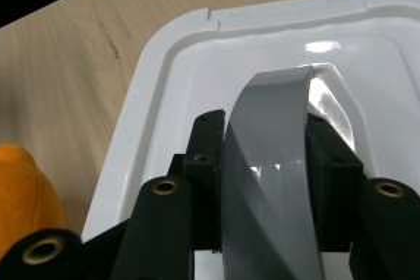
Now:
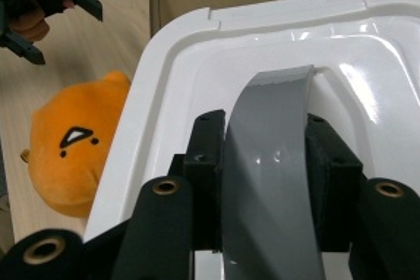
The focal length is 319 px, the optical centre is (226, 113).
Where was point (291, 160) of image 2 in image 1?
moved
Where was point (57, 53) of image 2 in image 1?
out of view
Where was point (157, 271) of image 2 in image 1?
on the gripper
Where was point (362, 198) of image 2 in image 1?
on the gripper
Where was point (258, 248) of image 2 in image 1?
moved
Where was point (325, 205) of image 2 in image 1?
on the gripper
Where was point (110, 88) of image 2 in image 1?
out of view
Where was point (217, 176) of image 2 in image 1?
on the gripper
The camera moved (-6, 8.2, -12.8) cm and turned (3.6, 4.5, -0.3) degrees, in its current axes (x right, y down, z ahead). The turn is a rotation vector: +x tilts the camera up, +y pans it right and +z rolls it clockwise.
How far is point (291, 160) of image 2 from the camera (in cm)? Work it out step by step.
In image 1: it moved, so can't triangulate
Estimated depth: about 7.6 cm
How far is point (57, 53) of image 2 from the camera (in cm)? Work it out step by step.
In image 1: out of view, so can't triangulate
Estimated depth: about 51.7 cm
